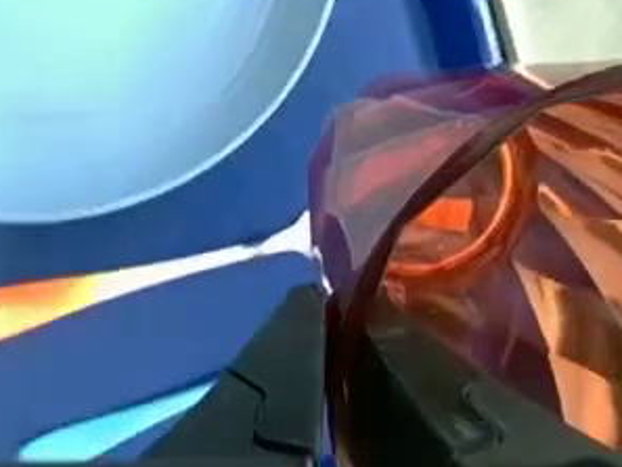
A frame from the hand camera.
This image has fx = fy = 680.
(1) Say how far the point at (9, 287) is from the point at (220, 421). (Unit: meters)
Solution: Somewhere around 0.233 meters.
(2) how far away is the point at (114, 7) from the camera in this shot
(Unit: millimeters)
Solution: It's 274 millimeters away.
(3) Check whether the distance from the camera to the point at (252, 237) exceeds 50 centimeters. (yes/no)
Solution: no
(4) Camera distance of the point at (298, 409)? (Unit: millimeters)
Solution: Approximately 68 millimeters.
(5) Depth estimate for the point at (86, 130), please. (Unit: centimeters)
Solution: The point at (86, 130) sits about 26.6 centimeters away.
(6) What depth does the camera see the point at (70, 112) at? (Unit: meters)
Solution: That's 0.266 meters.
